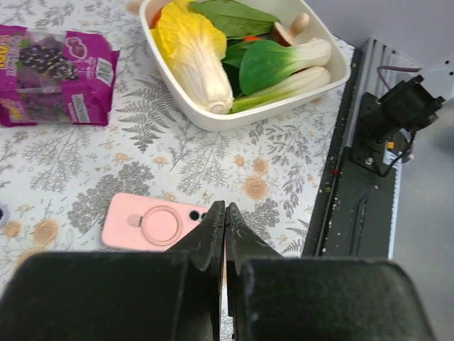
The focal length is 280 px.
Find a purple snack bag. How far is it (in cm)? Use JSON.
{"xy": [57, 77], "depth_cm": 36.7}
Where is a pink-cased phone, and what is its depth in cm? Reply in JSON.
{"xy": [140, 223], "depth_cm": 39.4}
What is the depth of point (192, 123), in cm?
48.3
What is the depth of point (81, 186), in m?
0.392
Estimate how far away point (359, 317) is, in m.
0.029
